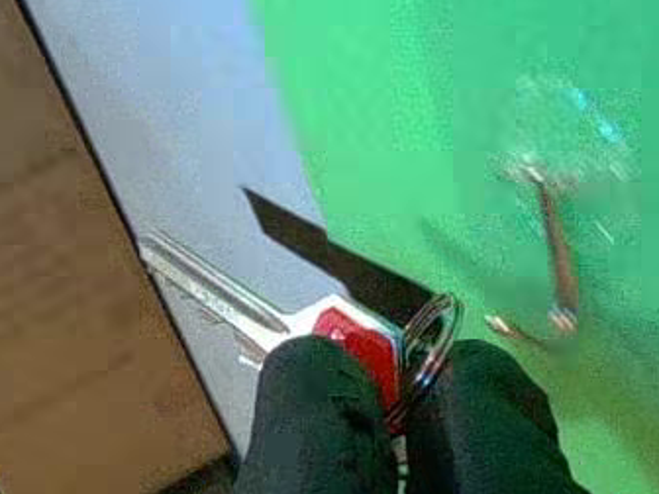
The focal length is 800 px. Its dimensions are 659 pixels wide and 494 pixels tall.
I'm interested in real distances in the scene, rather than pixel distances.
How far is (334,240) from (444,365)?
0.11 meters

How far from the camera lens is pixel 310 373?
0.08 m

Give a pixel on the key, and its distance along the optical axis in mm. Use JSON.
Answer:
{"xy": [212, 295], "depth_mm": 133}

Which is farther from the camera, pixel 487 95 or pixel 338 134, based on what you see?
pixel 338 134

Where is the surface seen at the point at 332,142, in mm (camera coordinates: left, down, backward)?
(-1, -23, -175)

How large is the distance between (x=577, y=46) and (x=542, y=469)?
5.1 centimetres

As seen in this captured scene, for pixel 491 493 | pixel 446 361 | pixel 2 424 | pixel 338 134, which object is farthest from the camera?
pixel 2 424

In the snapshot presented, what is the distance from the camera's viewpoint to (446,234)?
14.5cm

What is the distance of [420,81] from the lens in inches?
5.12

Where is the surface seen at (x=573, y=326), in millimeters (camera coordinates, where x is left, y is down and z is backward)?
(-37, 12, -121)

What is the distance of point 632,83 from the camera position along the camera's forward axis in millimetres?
92

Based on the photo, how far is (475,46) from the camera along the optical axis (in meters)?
0.11

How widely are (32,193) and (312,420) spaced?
1.589 ft

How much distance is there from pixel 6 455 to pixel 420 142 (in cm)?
50.7

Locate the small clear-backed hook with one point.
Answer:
(556, 240)

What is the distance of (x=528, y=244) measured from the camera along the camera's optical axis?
0.12 m

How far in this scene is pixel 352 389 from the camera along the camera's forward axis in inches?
3.21

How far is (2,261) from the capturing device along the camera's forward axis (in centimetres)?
51.6

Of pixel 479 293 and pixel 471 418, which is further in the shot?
pixel 479 293
